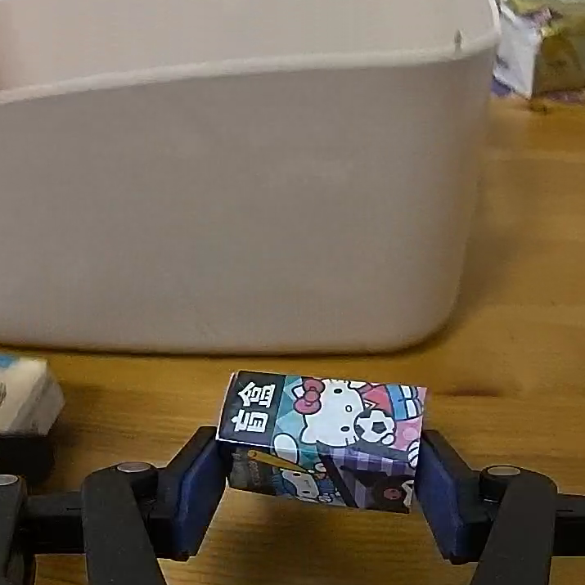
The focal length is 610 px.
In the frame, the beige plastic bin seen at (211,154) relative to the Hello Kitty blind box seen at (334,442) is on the left.
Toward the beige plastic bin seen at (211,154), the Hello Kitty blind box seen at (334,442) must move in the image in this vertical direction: up.
